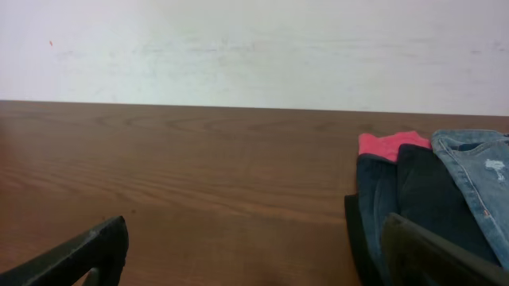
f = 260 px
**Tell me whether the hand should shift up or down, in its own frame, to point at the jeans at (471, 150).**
Go down.

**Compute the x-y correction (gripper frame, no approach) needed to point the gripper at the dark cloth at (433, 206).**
Shift 19.1 centimetres right and 10.4 centimetres down.

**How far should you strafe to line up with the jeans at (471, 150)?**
Around 30.6 centimetres right.

